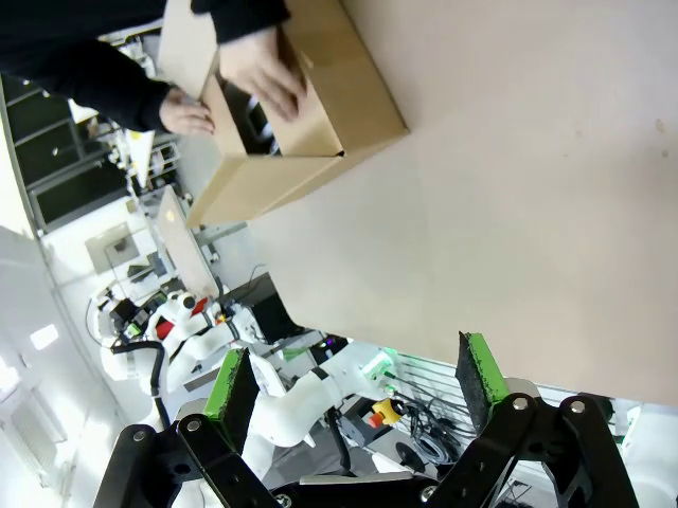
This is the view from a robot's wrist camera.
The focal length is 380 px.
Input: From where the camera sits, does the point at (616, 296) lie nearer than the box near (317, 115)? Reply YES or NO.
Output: YES.
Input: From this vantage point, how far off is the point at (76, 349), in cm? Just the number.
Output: 427.3
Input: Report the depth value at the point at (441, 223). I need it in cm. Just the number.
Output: 46.9
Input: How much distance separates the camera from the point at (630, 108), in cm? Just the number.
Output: 22.5
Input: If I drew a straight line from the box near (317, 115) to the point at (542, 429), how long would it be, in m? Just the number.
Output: 0.374
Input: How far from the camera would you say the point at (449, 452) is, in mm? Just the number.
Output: 938
